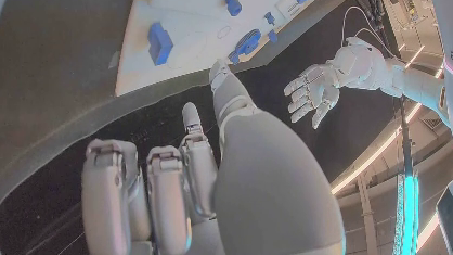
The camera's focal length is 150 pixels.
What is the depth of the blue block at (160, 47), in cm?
10.7
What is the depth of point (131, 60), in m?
0.121
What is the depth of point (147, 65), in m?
0.147
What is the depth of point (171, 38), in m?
0.138
